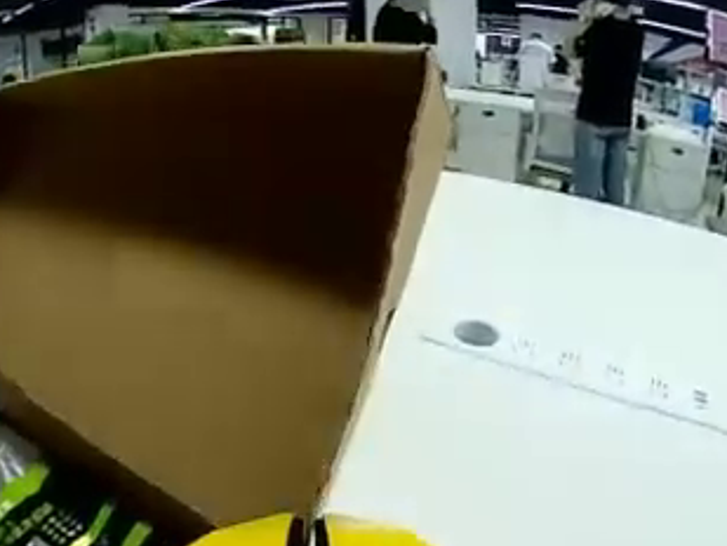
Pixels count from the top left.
How far is the lid at pixel <187, 250> from me, looking through this camera?
[A] 0.13 m
[B] 0.19 m
-> B
How far is the point at <547, 236> from me, looking through this camera?
[A] 0.40 m
[B] 0.68 m
-> B
How far is the point at <99, 161> from me, looking through this camera?
[A] 0.32 m
[B] 0.22 m
[C] 0.48 m
[D] 0.15 m
-> B
How far is the point at <676, 22> from me, looking through this camera?
[A] 2.07 m
[B] 0.95 m
[C] 4.52 m
-> C
